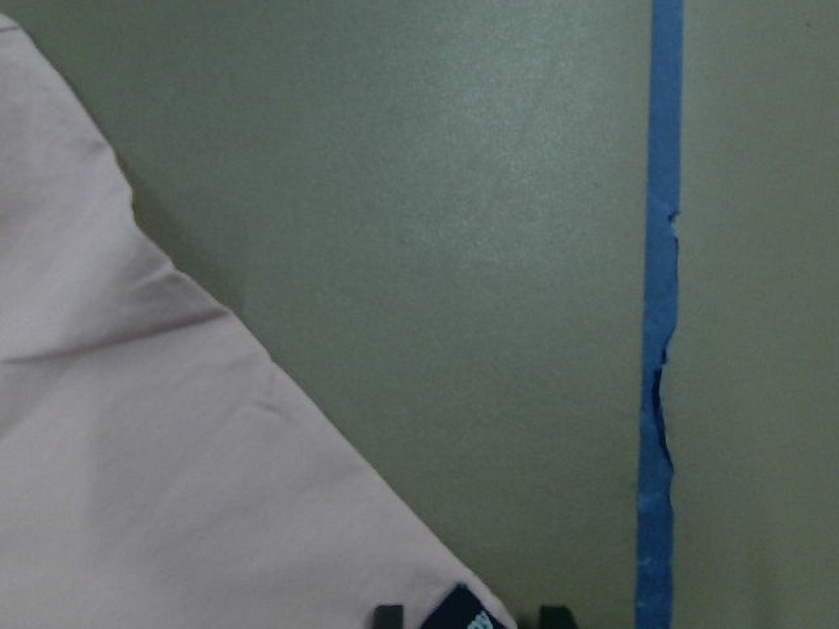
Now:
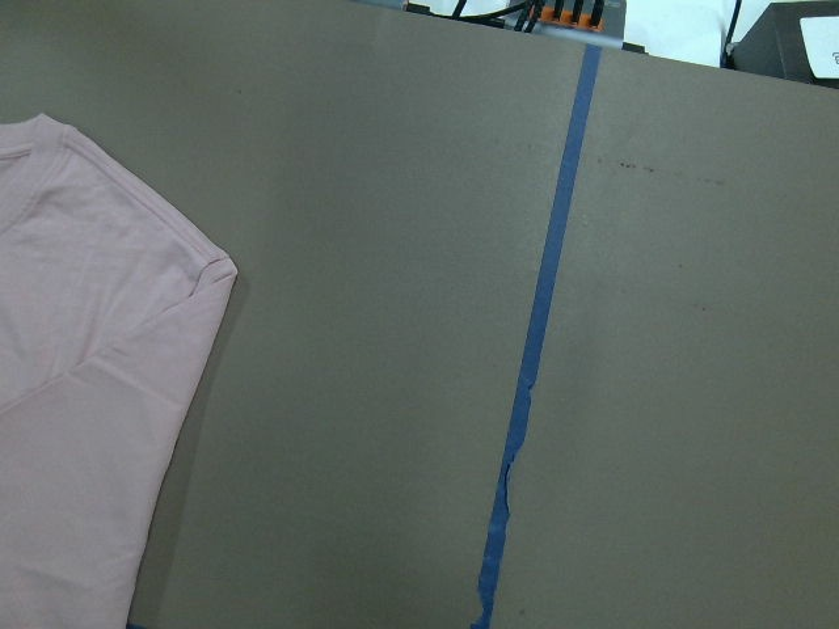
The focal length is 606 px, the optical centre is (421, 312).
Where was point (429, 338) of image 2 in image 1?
[461, 148]
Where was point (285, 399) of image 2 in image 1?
[181, 304]
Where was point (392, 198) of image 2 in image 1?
out of view
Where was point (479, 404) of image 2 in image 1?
[579, 262]
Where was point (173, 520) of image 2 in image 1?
out of view
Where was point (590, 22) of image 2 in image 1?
out of view
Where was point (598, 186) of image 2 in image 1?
out of view
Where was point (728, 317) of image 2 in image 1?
out of view
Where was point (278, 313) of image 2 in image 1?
[143, 134]
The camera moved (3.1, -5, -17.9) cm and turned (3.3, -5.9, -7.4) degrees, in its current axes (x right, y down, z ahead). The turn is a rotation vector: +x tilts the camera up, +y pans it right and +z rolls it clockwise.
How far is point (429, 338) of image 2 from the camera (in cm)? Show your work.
Match in image 1: (461, 148)
Lens distortion: small
Without the rotation = (461, 148) rotated by (-3.3, 5.9, 7.4) degrees = (542, 193)
Disparity in y = 193 - 338 = -145 px
Pixels from centre = 193 - 312 = -119 px
Depth = (focal length * move down - pixels from centre * move ahead) / disparity = (606 * (-5) - (-119) * (-17.9)) / (-145) = (-3030 - 2130.1) / (-145) = -5160.1 / (-145) = 35.6 cm
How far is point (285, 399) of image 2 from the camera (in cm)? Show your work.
Match in image 1: (181, 304)
Lens distortion: small
Without the rotation = (181, 304) rotated by (-3.3, 5.9, 7.4) degrees = (251, 313)
Disparity in y = 313 - 399 = -86 px
Pixels from centre = 313 - 312 = 1 px
Depth = (focal length * move down - pixels from centre * move ahead) / disparity = (606 * (-5) - 1 * (-17.9)) / (-86) = (-3030 - (-17.9)) / (-86) = -3012.1 / (-86) = 35.0 cm
